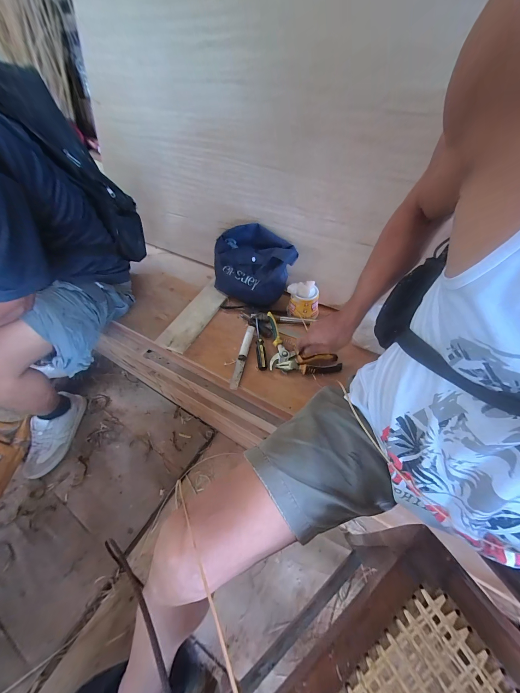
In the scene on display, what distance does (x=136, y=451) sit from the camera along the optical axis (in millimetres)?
798

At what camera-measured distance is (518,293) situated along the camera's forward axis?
0.489ft

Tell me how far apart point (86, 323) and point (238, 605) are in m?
0.77

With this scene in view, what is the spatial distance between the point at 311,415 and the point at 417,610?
243 mm

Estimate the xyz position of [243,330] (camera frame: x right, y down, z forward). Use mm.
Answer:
(-49, -48, 738)

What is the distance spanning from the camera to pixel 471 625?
0.27m

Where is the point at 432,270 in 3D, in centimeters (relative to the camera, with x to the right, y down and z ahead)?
(24.1, -10.6, 35.5)

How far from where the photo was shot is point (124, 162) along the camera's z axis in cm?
81.3

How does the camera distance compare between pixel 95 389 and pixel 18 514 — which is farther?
pixel 95 389

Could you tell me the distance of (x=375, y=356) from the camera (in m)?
0.64

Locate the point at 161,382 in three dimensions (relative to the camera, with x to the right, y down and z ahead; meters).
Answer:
(-0.315, 0.115, 0.814)

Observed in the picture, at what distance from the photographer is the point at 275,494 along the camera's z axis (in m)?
0.34

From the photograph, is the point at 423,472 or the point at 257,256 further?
the point at 257,256

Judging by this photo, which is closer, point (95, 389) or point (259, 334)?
point (259, 334)

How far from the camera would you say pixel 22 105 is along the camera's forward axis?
485 millimetres

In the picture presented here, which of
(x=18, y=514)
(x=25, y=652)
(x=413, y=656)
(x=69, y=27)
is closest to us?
(x=413, y=656)

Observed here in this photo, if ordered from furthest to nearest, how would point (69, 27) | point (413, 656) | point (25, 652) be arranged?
point (69, 27), point (25, 652), point (413, 656)

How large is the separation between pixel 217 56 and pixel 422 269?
0.72 m

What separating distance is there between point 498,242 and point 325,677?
0.42m

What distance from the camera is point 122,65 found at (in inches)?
29.51

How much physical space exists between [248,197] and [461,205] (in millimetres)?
650

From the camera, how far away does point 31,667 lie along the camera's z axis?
0.54m

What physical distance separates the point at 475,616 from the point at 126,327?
2.859 feet
